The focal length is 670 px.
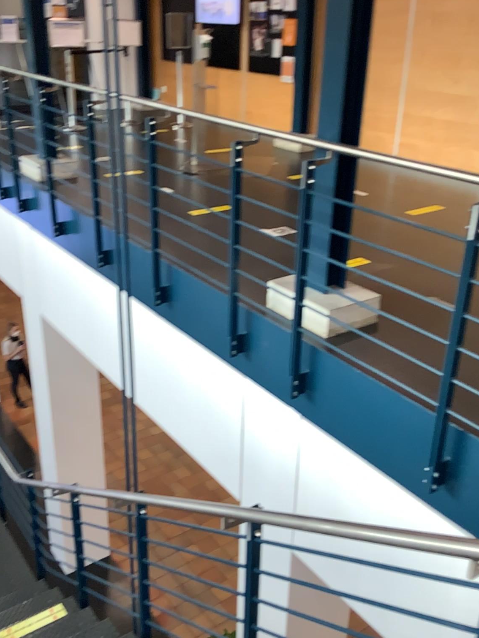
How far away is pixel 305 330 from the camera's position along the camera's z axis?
331 centimetres

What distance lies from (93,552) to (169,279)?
5.60 feet

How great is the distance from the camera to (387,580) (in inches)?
122

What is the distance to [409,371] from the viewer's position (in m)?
3.08

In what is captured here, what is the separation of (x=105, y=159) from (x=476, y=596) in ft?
7.53

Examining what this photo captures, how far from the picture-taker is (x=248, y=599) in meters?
2.48

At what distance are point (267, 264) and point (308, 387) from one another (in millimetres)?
652

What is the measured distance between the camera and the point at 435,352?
3225 millimetres

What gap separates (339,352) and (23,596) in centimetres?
290

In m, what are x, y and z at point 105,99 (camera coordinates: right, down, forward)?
(-0.52, -0.85, 2.57)

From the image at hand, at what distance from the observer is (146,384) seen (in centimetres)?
470

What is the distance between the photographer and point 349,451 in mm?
3231

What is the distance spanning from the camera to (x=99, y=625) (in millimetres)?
3623

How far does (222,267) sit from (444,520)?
169 centimetres

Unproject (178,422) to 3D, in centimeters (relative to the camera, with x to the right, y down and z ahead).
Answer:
(-43, 72, 467)

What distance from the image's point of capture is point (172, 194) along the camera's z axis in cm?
391

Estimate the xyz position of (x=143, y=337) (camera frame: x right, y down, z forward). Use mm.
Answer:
(-668, 125, 4655)

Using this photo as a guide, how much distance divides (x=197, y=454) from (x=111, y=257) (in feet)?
6.93
